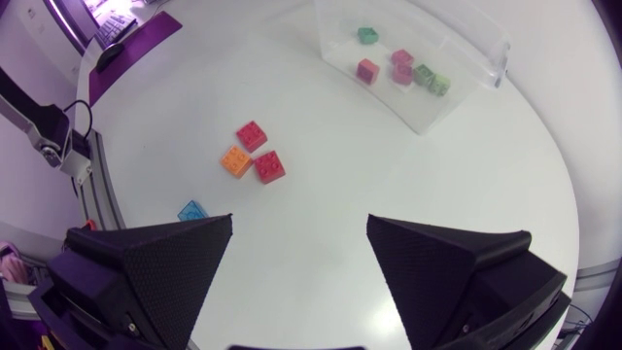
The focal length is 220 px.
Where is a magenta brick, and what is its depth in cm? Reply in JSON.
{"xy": [367, 69], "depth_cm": 29.9}
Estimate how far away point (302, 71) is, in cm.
36.2
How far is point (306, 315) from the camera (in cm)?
22.8
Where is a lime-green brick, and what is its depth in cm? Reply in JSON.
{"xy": [422, 73], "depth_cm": 21.8}
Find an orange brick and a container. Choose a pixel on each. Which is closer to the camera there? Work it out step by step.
Orange brick: at (236, 160), depth: about 28.5 cm
Container: at (450, 52), depth: about 15.5 cm
Compare the depths: 15.5 < 28.5
Closer: container
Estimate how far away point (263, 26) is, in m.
0.420
